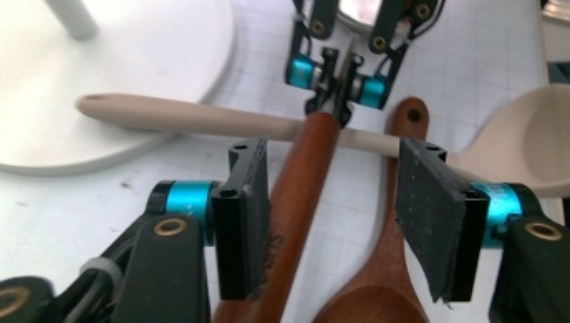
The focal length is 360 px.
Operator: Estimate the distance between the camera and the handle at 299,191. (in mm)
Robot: 132
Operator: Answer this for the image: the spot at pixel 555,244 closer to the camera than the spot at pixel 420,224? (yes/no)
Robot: Yes
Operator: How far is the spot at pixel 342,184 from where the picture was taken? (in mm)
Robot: 221
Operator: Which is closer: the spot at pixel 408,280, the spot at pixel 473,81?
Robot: spot at pixel 408,280
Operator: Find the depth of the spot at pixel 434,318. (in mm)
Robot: 191
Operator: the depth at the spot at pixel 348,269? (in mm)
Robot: 201
